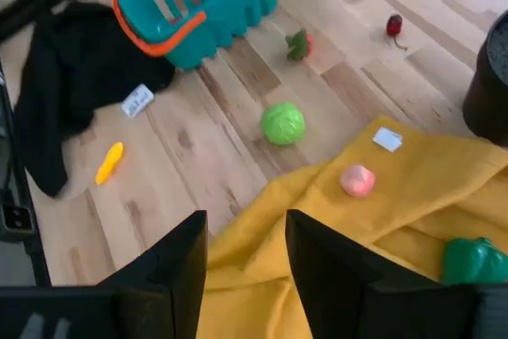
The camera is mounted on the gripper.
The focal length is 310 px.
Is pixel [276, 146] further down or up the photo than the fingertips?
In the photo, pixel [276, 146] appears further up.

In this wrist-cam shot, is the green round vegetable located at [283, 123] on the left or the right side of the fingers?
Right, judging by the image.

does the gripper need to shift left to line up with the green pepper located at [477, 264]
no

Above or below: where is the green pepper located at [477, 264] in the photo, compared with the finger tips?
The green pepper located at [477, 264] appears below the finger tips in the photo.

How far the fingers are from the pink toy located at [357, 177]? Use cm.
It's 23.3 cm.

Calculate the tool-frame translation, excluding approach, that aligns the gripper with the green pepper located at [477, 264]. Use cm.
Move the gripper 20.3 cm to the right and 10.7 cm down.

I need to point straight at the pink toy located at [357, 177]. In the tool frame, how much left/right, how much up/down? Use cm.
In the gripper's own frame, pointing the fingers straight at the pink toy located at [357, 177] calls for a shift of 12.5 cm to the right and 5.9 cm down.

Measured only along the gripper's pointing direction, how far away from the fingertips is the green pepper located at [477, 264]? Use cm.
11.4 cm.

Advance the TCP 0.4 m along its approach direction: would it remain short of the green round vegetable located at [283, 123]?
no

